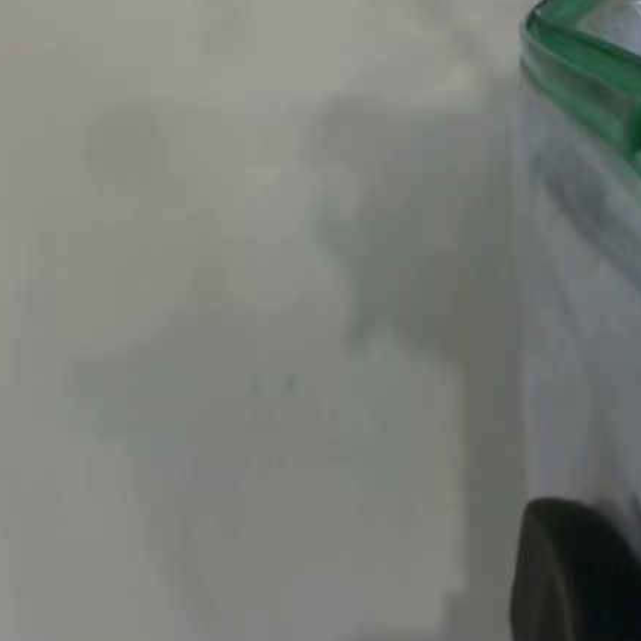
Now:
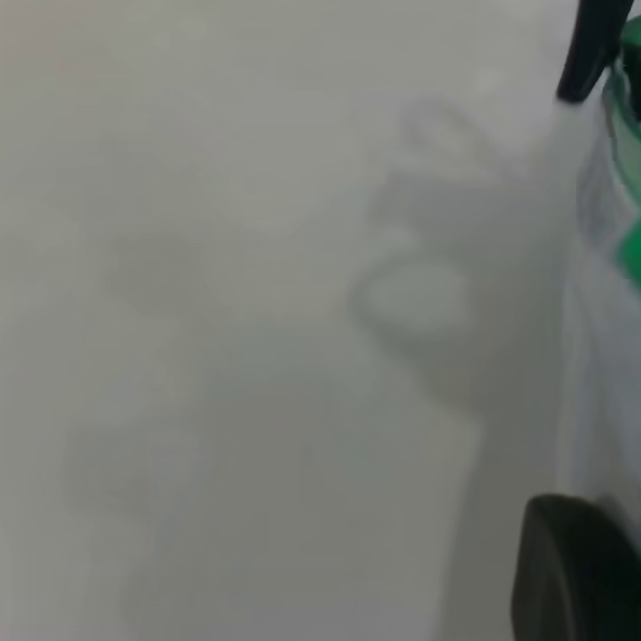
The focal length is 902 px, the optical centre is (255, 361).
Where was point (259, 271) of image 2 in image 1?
[221, 196]
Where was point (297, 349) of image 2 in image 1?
[269, 283]
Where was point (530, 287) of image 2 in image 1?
[526, 196]
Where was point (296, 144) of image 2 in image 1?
[254, 44]
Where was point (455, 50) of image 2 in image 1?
out of view
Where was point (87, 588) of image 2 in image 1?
[56, 563]
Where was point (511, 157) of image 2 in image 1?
[499, 44]
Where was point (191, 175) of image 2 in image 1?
[139, 88]
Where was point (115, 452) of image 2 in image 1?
[76, 412]
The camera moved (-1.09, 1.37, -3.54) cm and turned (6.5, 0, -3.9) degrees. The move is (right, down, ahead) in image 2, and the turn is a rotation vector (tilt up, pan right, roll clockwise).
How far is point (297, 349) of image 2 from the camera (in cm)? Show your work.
In image 1: (269, 283)
Lens distortion: small
Without the rotation = (269, 283) rotated by (-6.5, 0, 3.9) degrees = (271, 387)
Parallax in y = 387 - 349 = 38 px
Pixels from centre = 387 - 361 = 26 px
Depth = (focal length · move down - pixels from centre · move ahead) / parallax = (902 · 1.37 - 26 · (-3.54)) / 38 = (1235.74 - (-92.04)) / 38 = 1327.78 / 38 = 34.9 cm
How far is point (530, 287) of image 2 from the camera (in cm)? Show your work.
In image 1: (526, 196)
Lens distortion: small
Without the rotation = (526, 196) rotated by (-6.5, 0, 3.9) degrees = (529, 318)
Parallax in y = 318 - 287 = 31 px
Pixels from centre = 318 - 361 = -43 px
Depth = (focal length · move down - pixels from centre · move ahead) / parallax = (902 · 1.37 - (-43) · (-3.54)) / 31 = (1235.74 - 152.22) / 31 = 1083.52 / 31 = 35.0 cm
